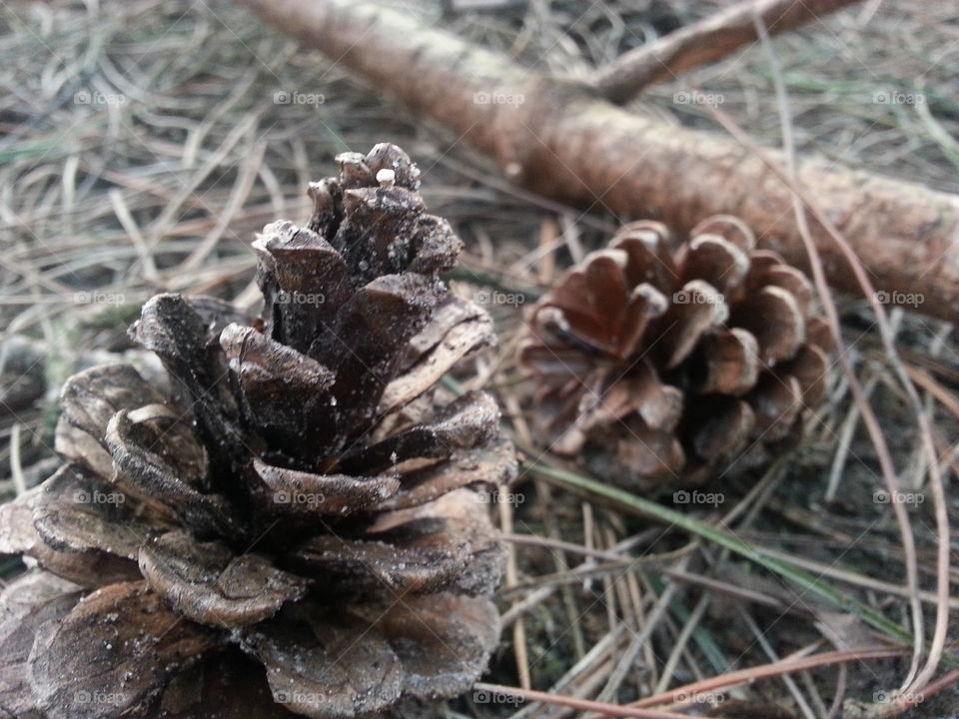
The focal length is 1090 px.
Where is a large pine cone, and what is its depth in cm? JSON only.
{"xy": [676, 354], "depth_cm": 21.1}
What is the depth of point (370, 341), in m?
0.161
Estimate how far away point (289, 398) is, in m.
0.158
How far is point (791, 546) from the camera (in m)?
0.208
